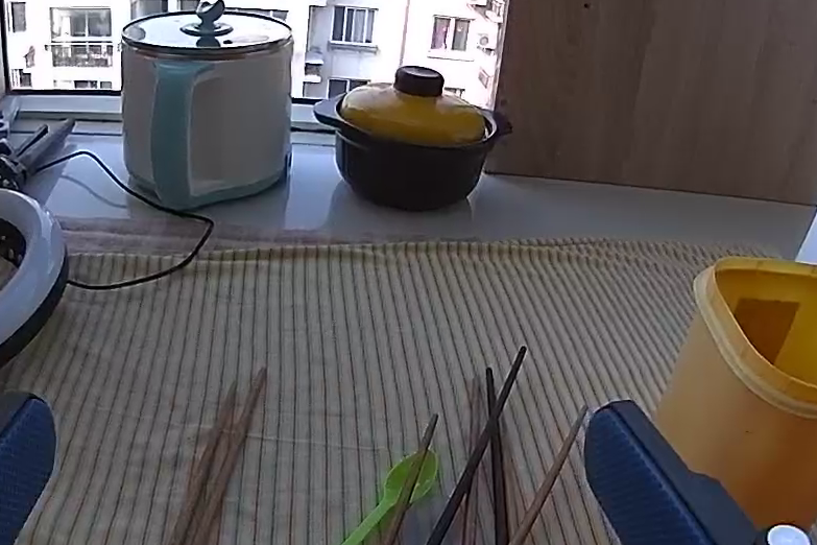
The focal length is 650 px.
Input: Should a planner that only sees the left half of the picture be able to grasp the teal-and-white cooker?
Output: yes
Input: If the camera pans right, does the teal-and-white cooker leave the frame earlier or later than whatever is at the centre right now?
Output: earlier
